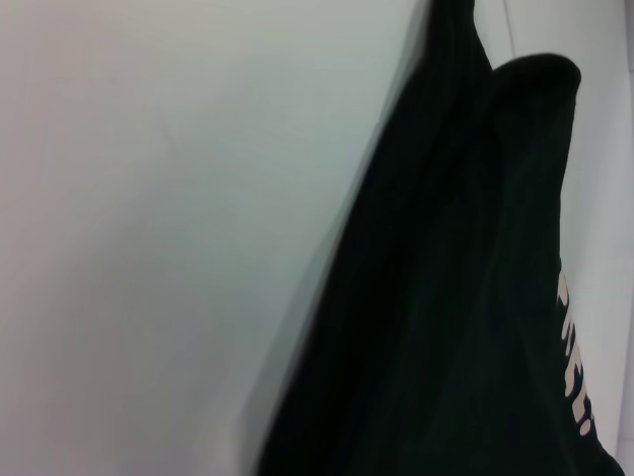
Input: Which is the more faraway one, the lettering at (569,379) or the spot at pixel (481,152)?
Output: The lettering at (569,379).
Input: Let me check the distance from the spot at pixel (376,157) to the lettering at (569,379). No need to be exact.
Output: 0.29 meters.
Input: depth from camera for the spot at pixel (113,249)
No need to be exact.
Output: 0.11 meters.
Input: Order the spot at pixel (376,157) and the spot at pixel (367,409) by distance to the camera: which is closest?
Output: The spot at pixel (367,409).
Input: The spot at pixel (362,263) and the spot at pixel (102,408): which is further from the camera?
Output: The spot at pixel (362,263).
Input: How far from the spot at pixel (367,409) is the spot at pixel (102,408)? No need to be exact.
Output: 0.08 meters.
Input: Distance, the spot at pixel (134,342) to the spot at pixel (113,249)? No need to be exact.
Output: 0.02 meters.
